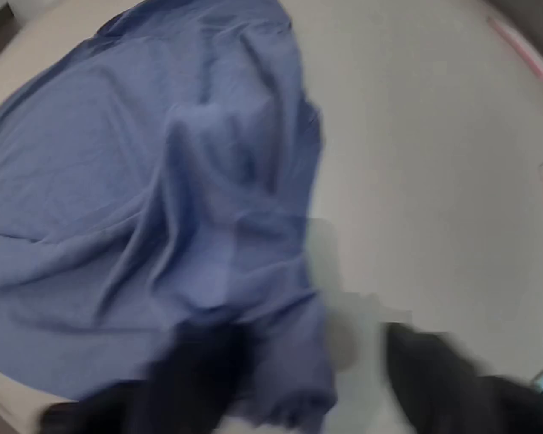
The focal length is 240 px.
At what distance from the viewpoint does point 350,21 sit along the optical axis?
0.201 metres

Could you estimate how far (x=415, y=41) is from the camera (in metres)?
0.195

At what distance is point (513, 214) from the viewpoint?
0.133 meters

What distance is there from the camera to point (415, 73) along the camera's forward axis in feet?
0.575

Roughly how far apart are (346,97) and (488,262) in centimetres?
16.3

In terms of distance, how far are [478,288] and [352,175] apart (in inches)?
4.70

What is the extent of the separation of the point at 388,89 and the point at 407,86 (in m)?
0.023

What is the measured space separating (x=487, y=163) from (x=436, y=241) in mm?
101

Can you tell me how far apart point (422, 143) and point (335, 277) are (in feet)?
0.390

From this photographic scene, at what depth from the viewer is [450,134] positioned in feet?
0.505

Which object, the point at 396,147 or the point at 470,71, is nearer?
the point at 396,147

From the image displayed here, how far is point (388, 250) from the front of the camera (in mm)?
130

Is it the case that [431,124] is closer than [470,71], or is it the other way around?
[431,124]

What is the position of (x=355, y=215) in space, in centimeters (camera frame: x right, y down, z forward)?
(5.0, -0.1, 13.7)

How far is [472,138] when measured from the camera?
154 mm

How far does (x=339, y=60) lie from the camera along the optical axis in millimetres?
176

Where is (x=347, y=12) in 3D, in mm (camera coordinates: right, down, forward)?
(77, -241, 208)

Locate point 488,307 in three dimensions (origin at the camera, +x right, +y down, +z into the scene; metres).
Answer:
(0.148, 0.063, 0.113)

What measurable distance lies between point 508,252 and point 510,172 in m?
0.081

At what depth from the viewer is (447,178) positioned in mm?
142

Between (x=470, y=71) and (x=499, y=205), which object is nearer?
(x=499, y=205)
